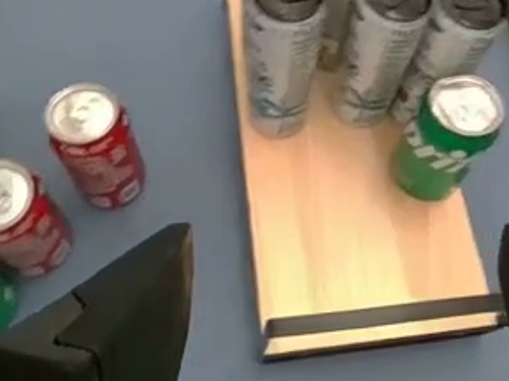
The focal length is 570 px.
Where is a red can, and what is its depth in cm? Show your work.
Pixel: (85, 116)
Edges: (60, 157), (132, 133)
Size in the image = sqrt((132 - 60)**2 + (157 - 133)**2) = 76 px
True size ~ 5.7 cm
Distance from the camera = focal length * true size / size in the image = 570 * 5.7 / 76 = 42.8 cm
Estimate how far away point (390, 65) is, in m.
0.465
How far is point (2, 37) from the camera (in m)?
0.608
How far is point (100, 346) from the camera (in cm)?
6.6
